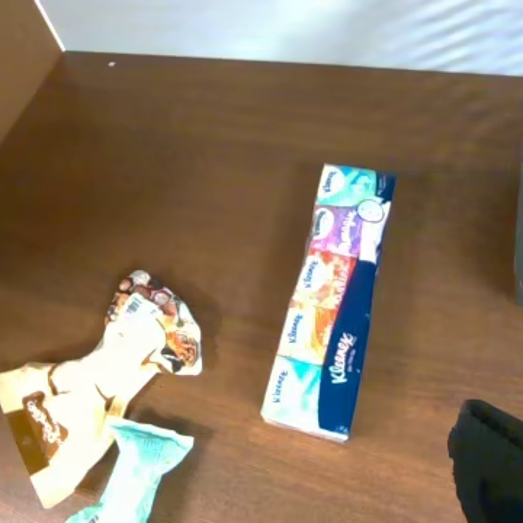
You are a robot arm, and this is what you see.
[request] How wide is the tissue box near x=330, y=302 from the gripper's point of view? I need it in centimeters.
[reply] about 7 cm
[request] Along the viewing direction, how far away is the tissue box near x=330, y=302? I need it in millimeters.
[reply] about 428 mm
